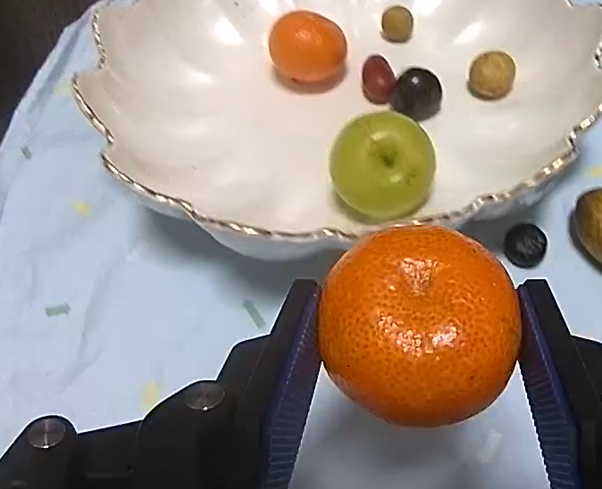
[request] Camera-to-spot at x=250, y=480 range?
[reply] approx. 0.072 m
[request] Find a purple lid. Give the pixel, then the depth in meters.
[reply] I can't answer that: there isn't a purple lid in the photo.
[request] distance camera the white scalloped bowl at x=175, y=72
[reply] approx. 0.315 m
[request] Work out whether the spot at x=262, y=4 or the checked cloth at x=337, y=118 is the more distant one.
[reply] I can't answer that: there isn't a checked cloth in the photo.
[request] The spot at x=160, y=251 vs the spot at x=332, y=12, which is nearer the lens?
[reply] the spot at x=160, y=251
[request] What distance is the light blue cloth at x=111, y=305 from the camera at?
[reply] approx. 0.255 m
